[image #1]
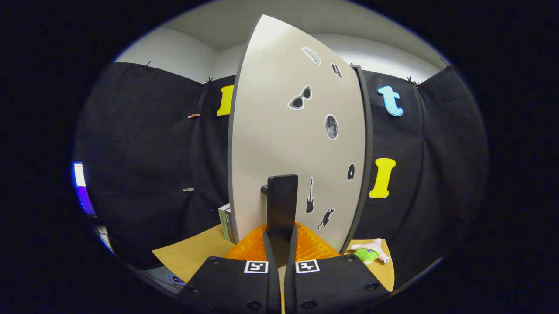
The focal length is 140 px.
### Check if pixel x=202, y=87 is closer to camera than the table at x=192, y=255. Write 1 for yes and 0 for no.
0

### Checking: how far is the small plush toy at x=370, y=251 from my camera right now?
16.2 in from the camera.

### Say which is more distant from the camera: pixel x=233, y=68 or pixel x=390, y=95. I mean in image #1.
Pixel x=233, y=68 is the more distant one.

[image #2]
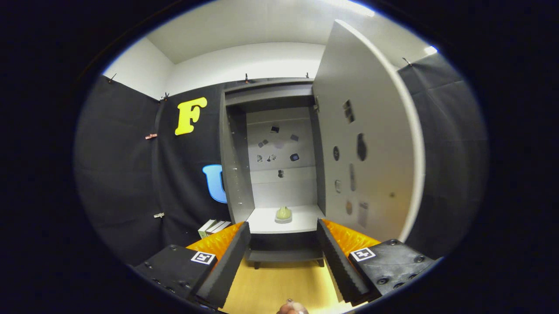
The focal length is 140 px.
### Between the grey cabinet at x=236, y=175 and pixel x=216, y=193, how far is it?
That's roughly 13.8 in.

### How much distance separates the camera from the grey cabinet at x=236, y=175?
21.9 in or so.

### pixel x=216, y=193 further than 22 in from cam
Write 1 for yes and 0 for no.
1

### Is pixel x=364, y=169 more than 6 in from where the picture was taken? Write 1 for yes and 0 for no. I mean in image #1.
1

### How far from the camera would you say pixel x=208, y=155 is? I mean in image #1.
About 37.4 in.

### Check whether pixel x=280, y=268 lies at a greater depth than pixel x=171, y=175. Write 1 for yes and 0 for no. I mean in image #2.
0

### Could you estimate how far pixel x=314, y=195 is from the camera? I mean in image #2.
30.0 in or so.

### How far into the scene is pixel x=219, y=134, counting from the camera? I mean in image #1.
36.4 in.

